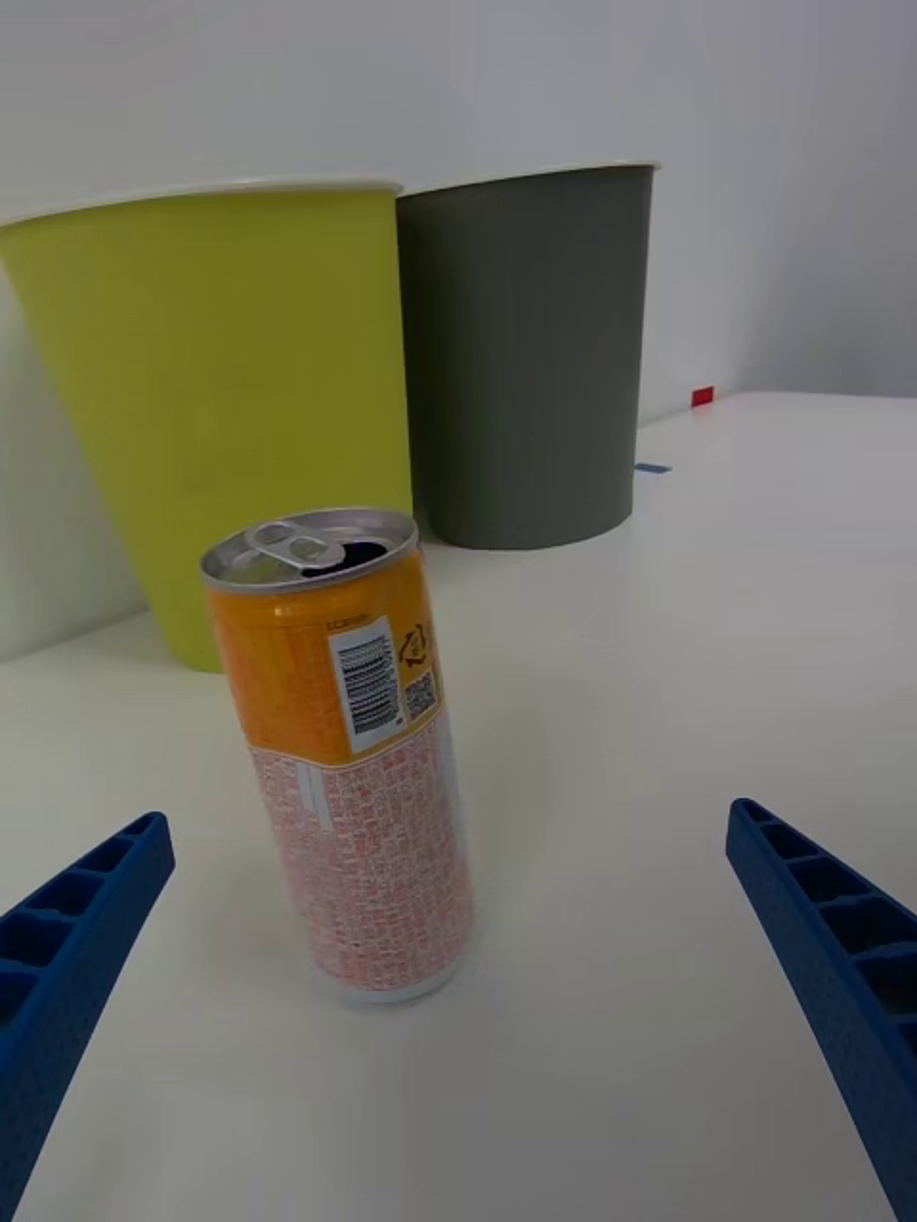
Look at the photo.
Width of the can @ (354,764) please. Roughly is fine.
~2 inches
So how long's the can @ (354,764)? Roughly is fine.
~5 inches
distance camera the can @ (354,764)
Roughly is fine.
~7 inches
